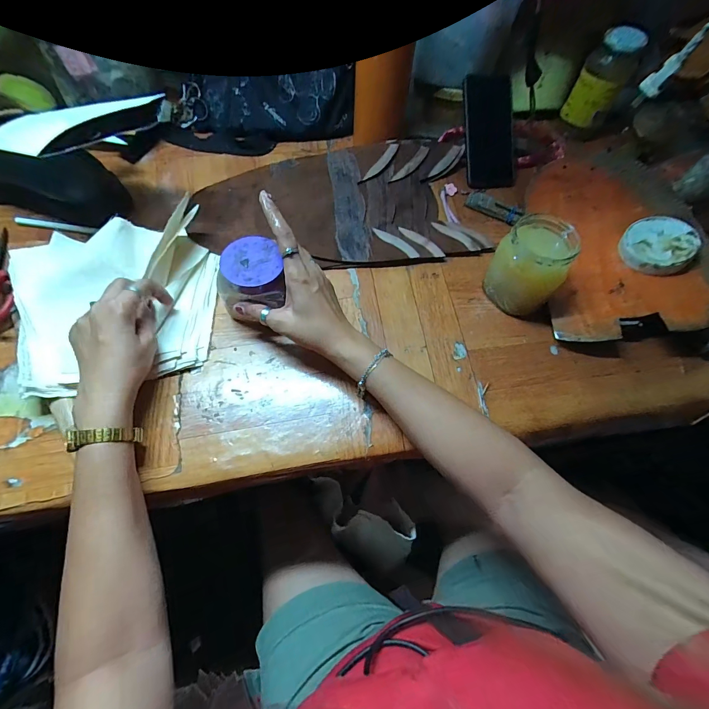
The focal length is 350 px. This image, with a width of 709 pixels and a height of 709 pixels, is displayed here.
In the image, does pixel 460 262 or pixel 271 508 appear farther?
pixel 271 508

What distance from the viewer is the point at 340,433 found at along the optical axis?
0.38 meters

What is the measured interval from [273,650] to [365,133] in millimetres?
771

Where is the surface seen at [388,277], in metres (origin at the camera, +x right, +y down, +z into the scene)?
(0.047, -0.105, 0.476)

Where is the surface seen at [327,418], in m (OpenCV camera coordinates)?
(-0.030, 0.072, 0.390)

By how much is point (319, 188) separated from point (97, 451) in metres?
0.44

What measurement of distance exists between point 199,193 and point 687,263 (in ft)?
2.18

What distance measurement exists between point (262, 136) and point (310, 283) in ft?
1.21

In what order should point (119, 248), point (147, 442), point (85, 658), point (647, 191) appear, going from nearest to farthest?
1. point (85, 658)
2. point (147, 442)
3. point (119, 248)
4. point (647, 191)

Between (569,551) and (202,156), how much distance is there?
27.41 inches

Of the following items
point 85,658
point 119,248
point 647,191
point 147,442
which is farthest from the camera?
point 647,191

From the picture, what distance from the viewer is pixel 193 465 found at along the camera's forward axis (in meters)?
0.36

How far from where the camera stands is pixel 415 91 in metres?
0.66

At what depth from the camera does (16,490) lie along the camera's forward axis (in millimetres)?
344

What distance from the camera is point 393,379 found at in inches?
13.93

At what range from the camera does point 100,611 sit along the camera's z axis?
0.896 feet

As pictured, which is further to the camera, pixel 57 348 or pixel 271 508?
pixel 271 508

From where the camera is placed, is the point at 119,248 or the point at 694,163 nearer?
the point at 119,248

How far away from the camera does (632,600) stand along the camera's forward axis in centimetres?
23.3

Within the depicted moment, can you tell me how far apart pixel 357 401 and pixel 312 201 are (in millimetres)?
315

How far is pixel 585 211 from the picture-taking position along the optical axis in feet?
1.62

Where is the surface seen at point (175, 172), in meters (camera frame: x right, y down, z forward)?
(-0.282, -0.287, 0.548)

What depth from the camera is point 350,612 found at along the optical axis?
0.49 m
